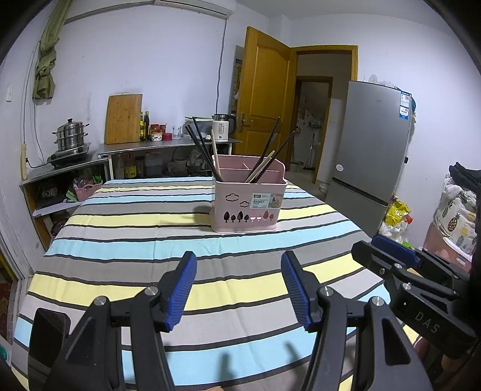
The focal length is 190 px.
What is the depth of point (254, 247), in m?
0.34
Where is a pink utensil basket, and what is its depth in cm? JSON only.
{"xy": [243, 207], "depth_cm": 36.4}
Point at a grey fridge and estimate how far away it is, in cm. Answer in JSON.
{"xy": [371, 155], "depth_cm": 95.6}
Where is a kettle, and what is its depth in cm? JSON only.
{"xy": [221, 130], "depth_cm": 143.6}
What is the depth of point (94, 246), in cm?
27.1
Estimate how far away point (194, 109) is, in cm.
163.3
